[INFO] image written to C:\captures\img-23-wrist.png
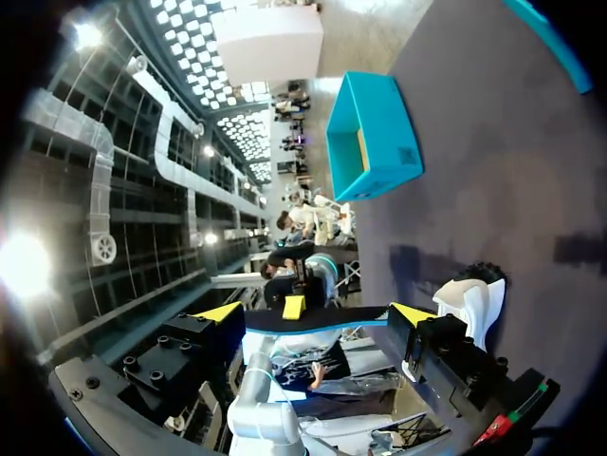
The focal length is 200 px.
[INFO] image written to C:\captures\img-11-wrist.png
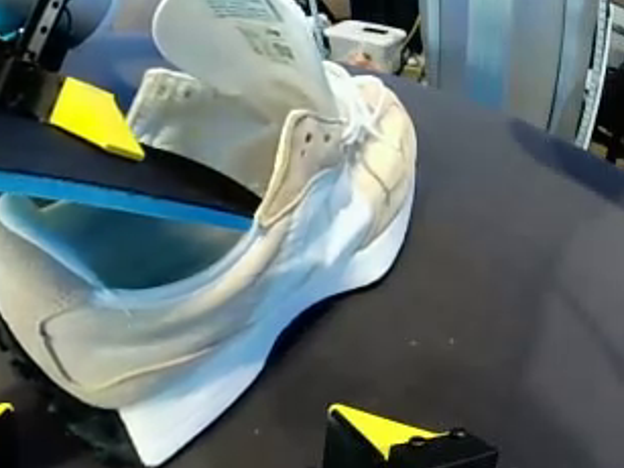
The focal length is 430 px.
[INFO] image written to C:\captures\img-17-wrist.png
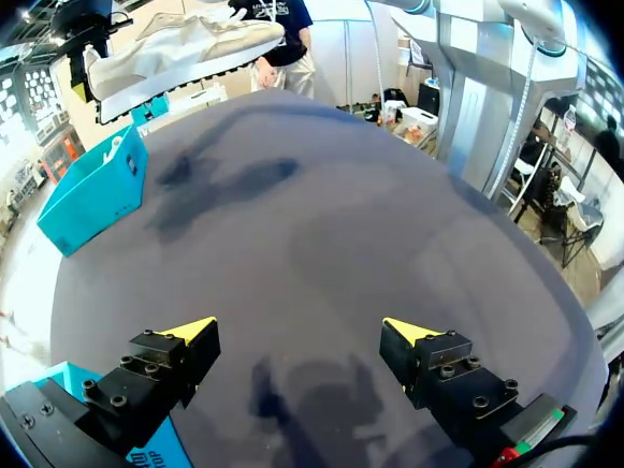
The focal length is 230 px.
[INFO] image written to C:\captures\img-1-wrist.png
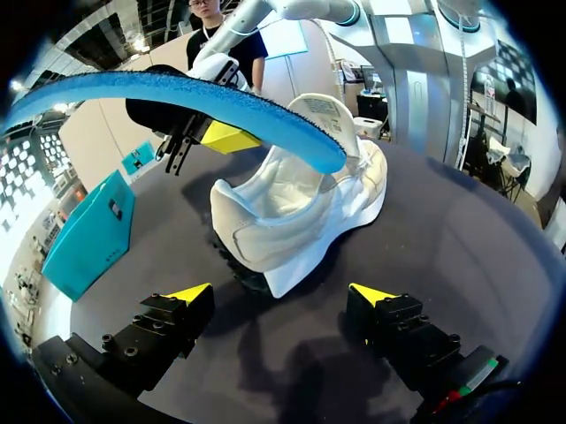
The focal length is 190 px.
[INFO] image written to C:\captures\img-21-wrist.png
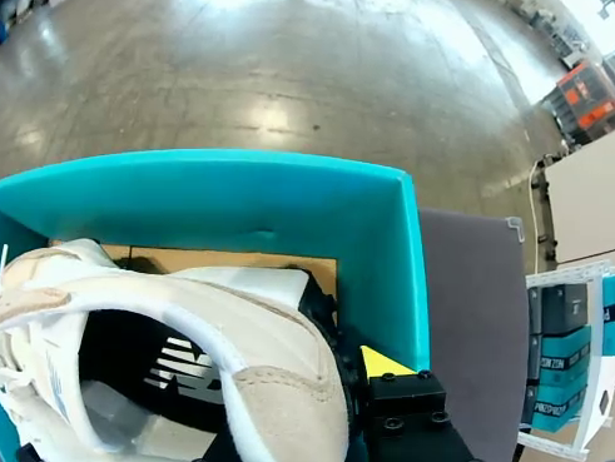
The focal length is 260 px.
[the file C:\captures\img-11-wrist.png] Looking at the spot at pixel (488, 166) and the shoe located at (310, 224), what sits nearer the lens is the shoe located at (310, 224).
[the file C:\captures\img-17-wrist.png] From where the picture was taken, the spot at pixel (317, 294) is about 0.9ft away.
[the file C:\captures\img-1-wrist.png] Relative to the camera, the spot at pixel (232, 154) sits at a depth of 1.8ft.
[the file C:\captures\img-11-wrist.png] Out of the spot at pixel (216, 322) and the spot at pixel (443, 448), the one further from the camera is the spot at pixel (216, 322).
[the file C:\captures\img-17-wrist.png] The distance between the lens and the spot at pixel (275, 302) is 0.9ft.
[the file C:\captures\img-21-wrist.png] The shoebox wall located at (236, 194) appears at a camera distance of 0.5ft.
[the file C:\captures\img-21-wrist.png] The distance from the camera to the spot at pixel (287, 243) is 0.7ft.
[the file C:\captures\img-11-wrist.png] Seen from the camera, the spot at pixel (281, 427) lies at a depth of 0.6ft.
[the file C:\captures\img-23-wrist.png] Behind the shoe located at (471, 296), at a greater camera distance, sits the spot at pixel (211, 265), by 19.9ft.
